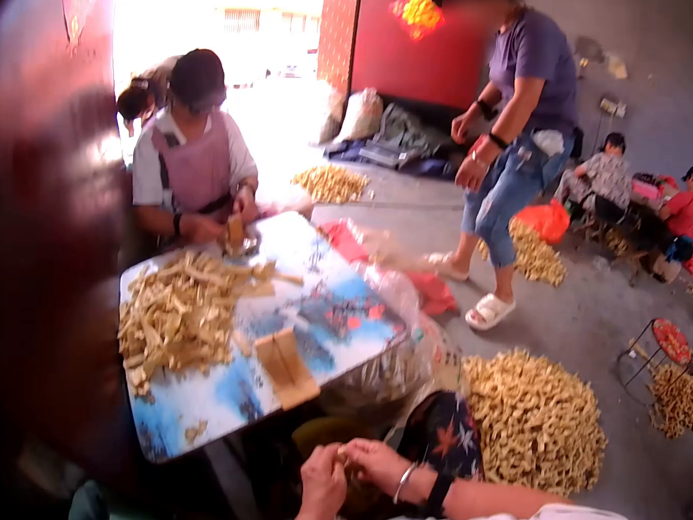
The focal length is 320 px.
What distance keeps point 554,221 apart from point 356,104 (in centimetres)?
183.5

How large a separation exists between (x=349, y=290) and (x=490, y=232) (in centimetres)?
55.9

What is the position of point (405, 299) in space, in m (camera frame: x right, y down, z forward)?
(0.133, 0.090, 0.693)

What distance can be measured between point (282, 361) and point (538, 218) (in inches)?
71.72

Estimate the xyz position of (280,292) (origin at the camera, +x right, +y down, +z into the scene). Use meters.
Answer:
(-0.151, 0.071, 0.701)

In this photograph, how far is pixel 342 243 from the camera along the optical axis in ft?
4.133

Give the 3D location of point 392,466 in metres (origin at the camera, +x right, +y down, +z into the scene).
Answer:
(0.056, 0.290, 0.371)

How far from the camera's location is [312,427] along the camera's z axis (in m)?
0.692

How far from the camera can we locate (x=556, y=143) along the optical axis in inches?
29.93

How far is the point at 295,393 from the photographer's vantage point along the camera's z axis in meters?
0.495

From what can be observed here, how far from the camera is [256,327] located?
0.619 m

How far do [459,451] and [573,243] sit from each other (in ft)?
5.755

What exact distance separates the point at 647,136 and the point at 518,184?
2.677 meters

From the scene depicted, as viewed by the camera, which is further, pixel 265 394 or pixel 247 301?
pixel 247 301

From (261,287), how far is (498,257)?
79.5 centimetres

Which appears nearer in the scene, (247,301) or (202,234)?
(247,301)

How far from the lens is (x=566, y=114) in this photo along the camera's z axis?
0.741 metres

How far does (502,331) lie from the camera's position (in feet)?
3.961

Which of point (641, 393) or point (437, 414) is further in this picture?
point (641, 393)

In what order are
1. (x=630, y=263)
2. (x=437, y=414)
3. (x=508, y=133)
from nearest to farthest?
(x=437, y=414) < (x=508, y=133) < (x=630, y=263)

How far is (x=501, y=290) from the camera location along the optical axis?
1.123 m

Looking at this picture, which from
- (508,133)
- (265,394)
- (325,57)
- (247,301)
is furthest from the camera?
(325,57)

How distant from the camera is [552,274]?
4.691 ft
